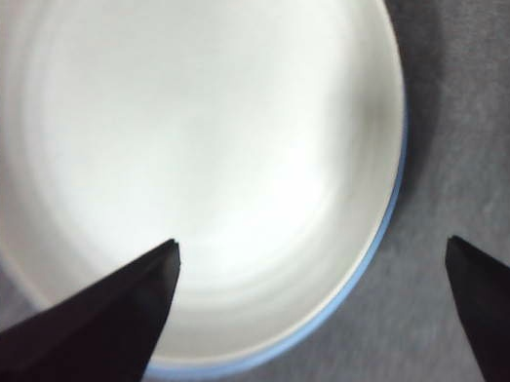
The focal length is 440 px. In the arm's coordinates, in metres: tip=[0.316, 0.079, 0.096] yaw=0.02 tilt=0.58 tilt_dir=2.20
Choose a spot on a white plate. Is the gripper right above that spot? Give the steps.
White plate: pixel (200, 92)
Spot straight below the gripper: (358, 236)
Offset right in the picture ≈ -0.083 m
Offset up in the picture ≈ 0.064 m
Picture right, in the arm's axes = (cos(yaw), sin(yaw)) = (cos(0.02), sin(0.02)) = (1.000, 0.020)
Picture up, in the arm's axes = (-sin(yaw), cos(yaw)) = (-0.020, 1.000)
Move = offset right × picture right + offset up × picture up = -0.083 × (1.000, 0.020) + 0.064 × (-0.020, 1.000) = (-0.084, 0.062) m
Goal = tip + move = (0.316, 0.079) + (-0.084, 0.062) = (0.232, 0.141) m
Length of the move = √((-0.084)² + 0.062²) = 0.104 m
Lined up (within 0.02 m)? 0.104 ≥ 0.02, so no
